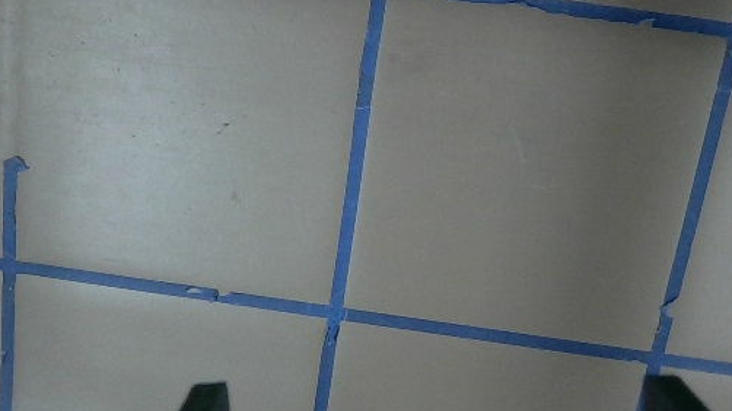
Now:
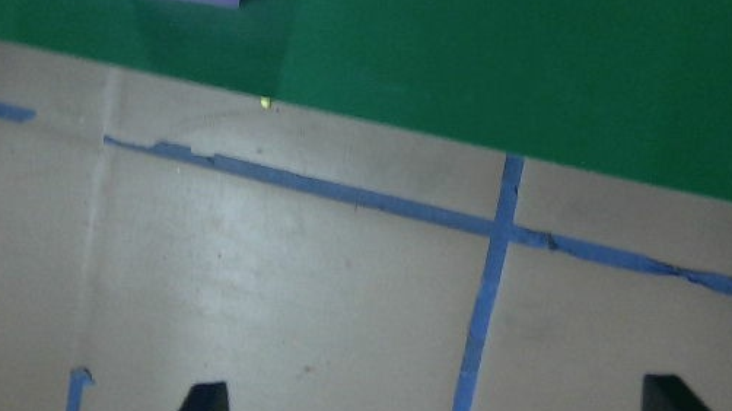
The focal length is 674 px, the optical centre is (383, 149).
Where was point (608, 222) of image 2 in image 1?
out of view
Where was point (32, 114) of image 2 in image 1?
out of view
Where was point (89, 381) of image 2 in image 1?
[23, 167]
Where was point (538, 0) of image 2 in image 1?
out of view
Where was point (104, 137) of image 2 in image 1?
out of view
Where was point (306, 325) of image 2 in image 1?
[222, 86]
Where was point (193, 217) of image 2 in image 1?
[107, 2]
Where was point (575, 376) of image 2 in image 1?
[447, 97]
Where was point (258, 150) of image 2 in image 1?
out of view
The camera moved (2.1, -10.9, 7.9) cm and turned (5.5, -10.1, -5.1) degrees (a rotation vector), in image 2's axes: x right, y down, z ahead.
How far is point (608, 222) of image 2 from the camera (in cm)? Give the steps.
In image 1: out of view, so can't triangulate
Depth by eye ≈ 35.9 cm
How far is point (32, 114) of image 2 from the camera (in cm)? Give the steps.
In image 1: out of view, so can't triangulate
Depth by eye ≈ 43.2 cm
